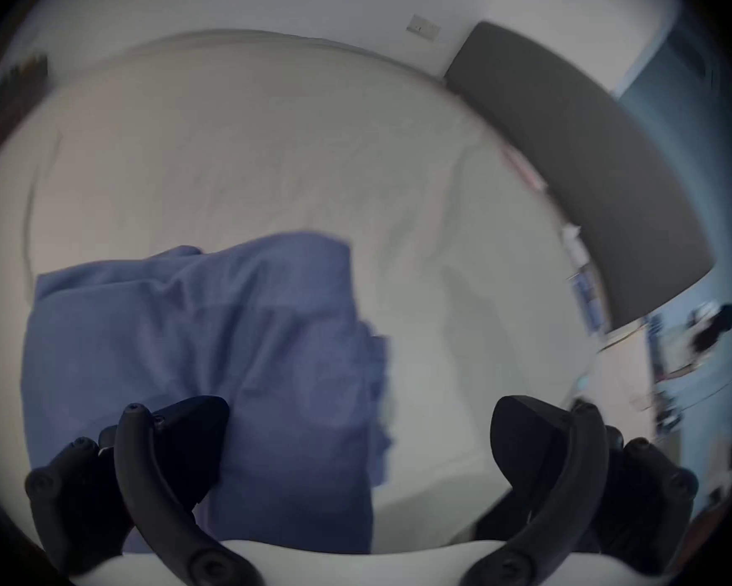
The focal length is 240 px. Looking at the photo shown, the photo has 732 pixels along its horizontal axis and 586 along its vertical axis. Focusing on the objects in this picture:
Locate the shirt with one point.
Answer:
[222,335]

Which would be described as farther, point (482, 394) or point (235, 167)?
point (482, 394)

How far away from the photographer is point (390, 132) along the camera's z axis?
1.041ft

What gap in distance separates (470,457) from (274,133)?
39.1cm

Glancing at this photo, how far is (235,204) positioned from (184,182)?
59 millimetres

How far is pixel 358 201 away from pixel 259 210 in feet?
0.32

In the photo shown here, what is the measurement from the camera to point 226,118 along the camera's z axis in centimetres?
19.7

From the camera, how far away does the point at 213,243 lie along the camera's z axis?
0.15 meters

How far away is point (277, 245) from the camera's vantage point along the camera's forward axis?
162 millimetres

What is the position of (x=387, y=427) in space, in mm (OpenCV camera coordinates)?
(16, 97, 153)

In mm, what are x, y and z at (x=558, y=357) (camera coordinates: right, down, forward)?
(323, 111, 303)

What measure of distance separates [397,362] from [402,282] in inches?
2.77

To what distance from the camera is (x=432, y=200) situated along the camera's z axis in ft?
0.92

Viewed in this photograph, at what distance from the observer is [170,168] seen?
0.15 meters

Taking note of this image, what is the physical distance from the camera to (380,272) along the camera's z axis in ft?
0.66

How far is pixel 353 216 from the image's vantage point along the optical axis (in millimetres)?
212

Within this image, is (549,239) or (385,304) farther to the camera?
(549,239)

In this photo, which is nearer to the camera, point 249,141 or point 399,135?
point 249,141
